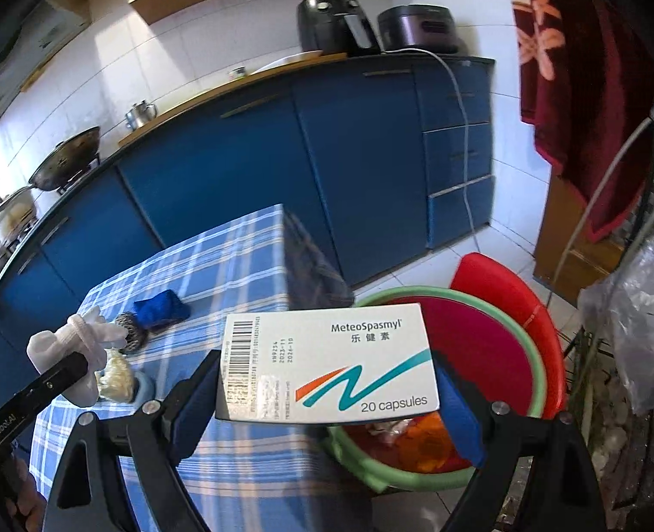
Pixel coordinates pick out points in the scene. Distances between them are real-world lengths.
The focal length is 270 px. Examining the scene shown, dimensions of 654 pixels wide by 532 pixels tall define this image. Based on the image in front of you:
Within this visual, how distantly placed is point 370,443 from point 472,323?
0.816 ft

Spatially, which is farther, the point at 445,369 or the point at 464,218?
the point at 464,218

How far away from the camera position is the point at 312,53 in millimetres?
574

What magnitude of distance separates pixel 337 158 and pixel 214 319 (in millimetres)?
571

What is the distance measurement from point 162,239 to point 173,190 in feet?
0.463

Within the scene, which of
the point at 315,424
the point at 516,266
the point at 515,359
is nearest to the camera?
the point at 315,424

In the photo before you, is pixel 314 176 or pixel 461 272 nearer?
pixel 461 272

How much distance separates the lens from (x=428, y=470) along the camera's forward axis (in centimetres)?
30.1

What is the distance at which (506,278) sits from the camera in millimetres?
305

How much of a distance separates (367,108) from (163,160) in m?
0.553

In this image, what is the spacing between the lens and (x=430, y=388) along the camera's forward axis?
0.290 ft

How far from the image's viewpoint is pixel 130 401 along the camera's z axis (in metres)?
0.210

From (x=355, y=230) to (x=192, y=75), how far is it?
3.041 ft

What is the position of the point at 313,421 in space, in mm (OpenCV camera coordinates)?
(-5, 56, 83)

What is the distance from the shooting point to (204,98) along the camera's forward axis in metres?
0.465

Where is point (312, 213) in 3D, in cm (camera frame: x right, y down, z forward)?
(-4.1, -15.3, 76.6)

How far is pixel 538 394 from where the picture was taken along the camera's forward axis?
16.7cm

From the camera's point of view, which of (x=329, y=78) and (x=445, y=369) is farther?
(x=329, y=78)

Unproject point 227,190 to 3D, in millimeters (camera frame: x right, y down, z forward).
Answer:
(-256, -197, 630)

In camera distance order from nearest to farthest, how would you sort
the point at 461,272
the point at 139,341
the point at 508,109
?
1. the point at 139,341
2. the point at 461,272
3. the point at 508,109

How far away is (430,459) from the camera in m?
0.313

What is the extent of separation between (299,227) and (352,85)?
443 mm

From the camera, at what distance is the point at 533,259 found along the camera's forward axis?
2.922 feet
